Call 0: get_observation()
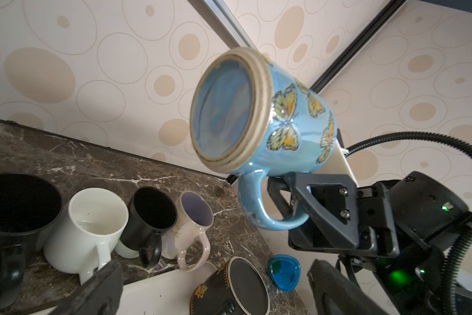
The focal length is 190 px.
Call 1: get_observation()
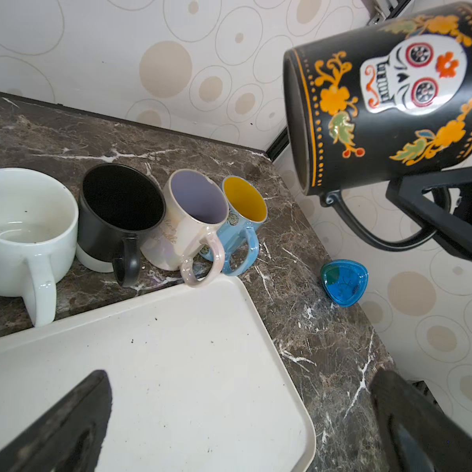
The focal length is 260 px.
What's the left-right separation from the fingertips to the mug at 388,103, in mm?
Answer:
right: 81 mm
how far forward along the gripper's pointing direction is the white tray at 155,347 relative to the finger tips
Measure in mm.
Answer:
170 mm
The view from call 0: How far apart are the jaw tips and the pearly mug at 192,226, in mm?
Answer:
275 mm
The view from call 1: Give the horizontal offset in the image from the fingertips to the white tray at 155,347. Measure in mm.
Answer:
left: 104 mm
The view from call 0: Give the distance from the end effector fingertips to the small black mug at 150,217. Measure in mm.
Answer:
329 mm
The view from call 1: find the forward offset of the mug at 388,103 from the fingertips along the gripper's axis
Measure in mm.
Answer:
97 mm
